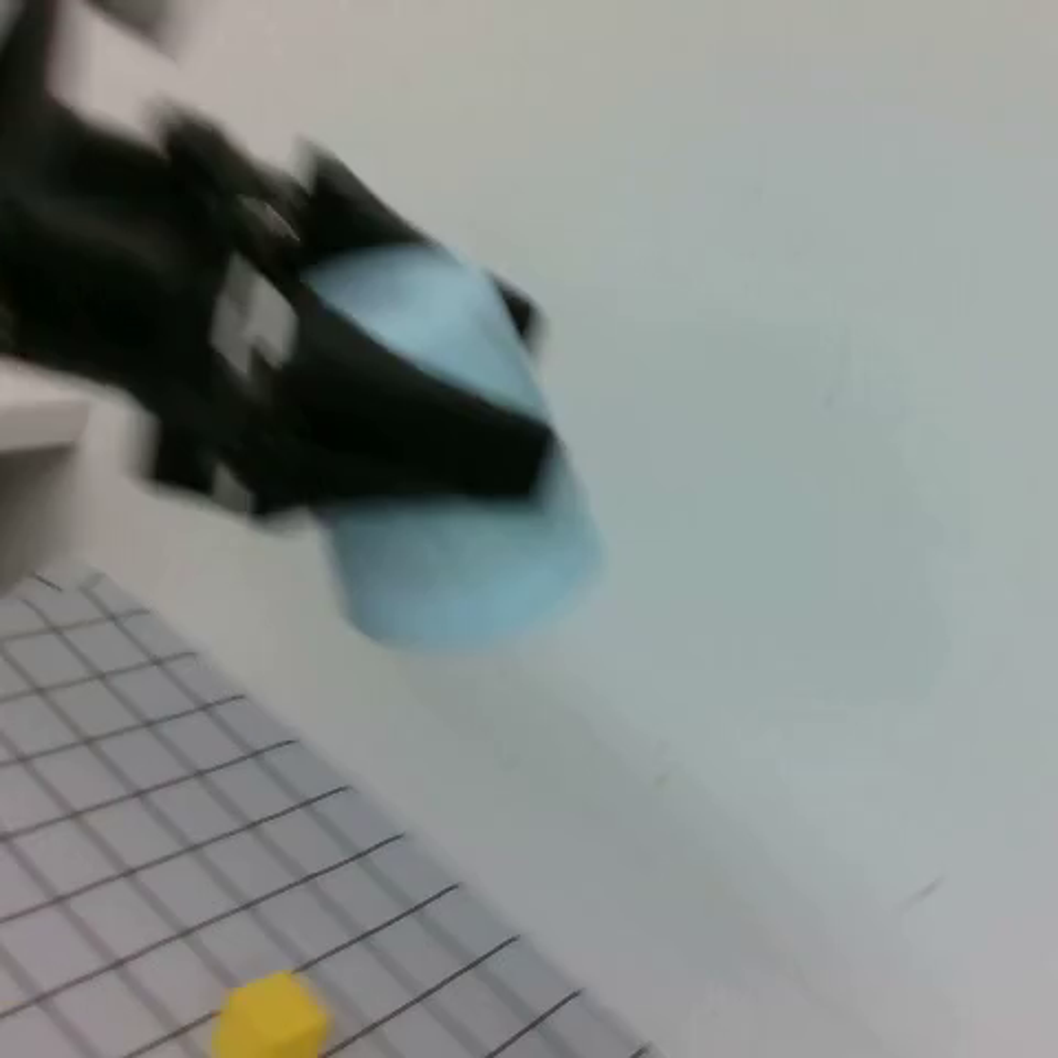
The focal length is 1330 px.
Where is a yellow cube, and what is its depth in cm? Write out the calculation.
Location: (272, 1019)
Endpoints: (221, 1015), (327, 1015)
Size in the image = 327 - 221 = 106 px
Actual size ≈ 4.3 cm
Distance = focal length · actual size / size in the image = 1330 · 4.3 / 106 = 54.0 cm
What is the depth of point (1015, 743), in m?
0.555
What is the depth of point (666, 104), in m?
0.581
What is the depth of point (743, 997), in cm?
65.5
